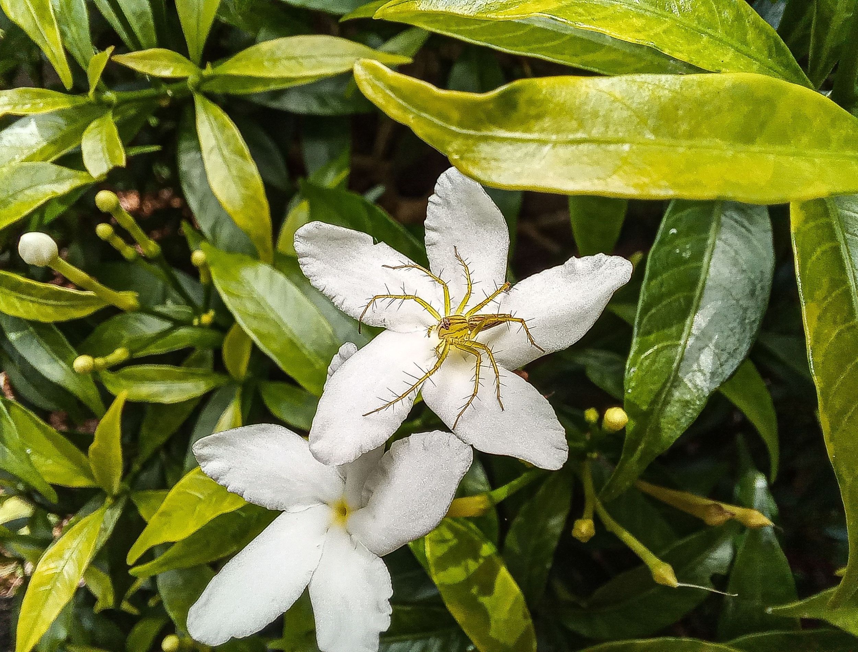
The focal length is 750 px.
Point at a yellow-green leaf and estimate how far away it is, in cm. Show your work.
Location: (233, 174)
Edges: (197, 93), (269, 262)
Span in the image = √((269 - 197)² + (262 - 93)²) = 184 px
Actual span ≈ 3.0 cm
Distance from the camera = focal length · actual span / span in the image = 750 · 3.0 / 184 = 12.2 cm
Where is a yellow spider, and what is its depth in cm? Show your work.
Location: (456, 330)
Edges: (417, 265), (501, 407)
Span in the image = √((501 - 417)² + (407 - 265)²) = 165 px
Actual span ≈ 2.1 cm
Distance from the camera = focal length · actual span / span in the image = 750 · 2.1 / 165 = 9.5 cm
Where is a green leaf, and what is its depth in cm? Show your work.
Location: (692, 322)
Edges: (607, 499), (736, 203)
Span in the image = √((736 - 607)² + (499 - 203)²) = 323 px
Actual span ≈ 4.6 cm
Distance from the camera = focal length · actual span / span in the image = 750 · 4.6 / 323 = 10.7 cm
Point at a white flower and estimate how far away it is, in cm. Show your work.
Location: (450, 330)
Edges: (328, 382), (627, 279)
Span in the image = √((627 - 328)² + (382 - 279)²) = 316 px
Actual span ≈ 4.0 cm
Distance from the camera = focal length · actual span / span in the image = 750 · 4.0 / 316 = 9.5 cm
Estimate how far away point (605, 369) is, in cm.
14.1
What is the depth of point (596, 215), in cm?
12.9
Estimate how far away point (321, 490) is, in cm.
10.1
